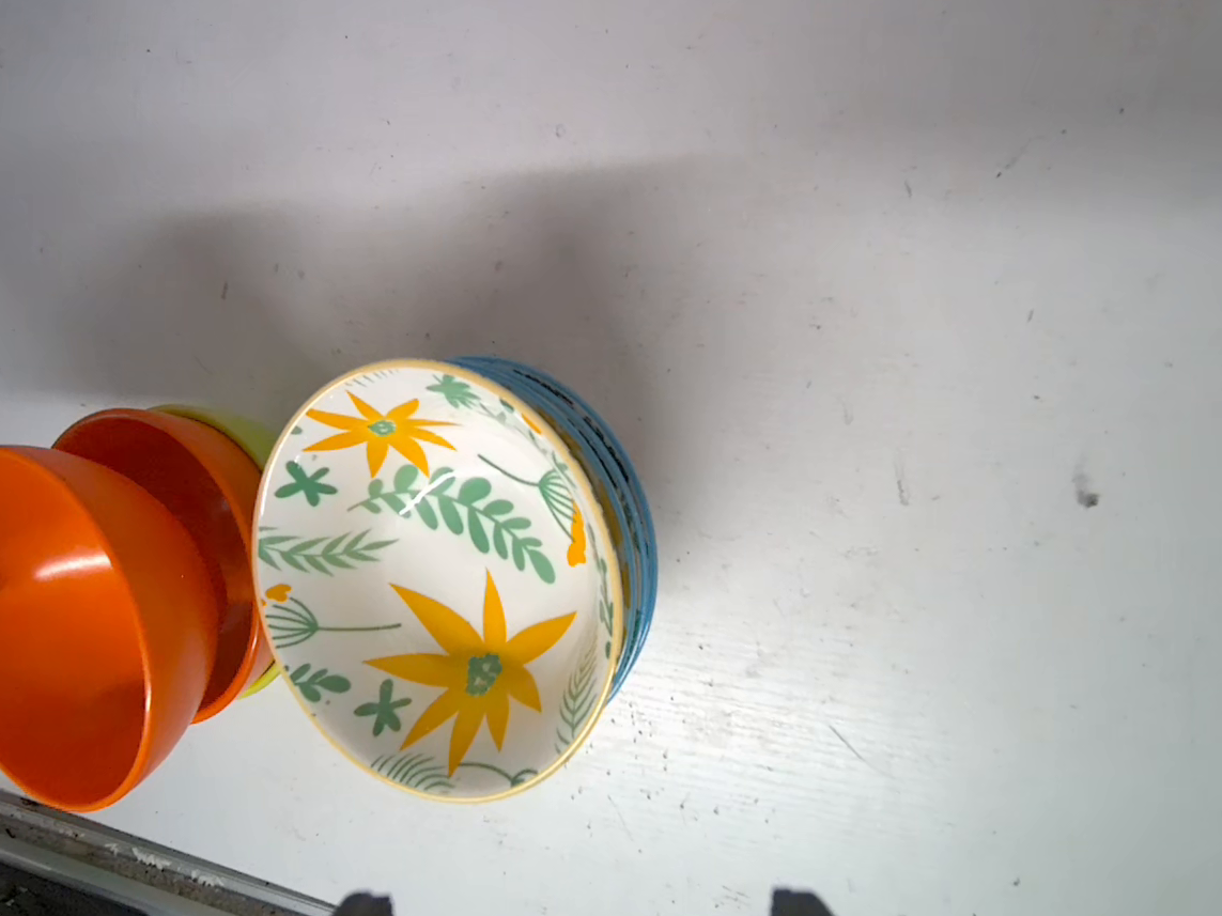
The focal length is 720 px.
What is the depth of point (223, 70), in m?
0.303
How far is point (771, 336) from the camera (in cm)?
24.9
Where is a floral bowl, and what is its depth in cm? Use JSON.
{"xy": [436, 575], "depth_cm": 25.8}
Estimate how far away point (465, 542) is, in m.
0.252
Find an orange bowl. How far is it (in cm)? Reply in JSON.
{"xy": [79, 669], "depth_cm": 26.7}
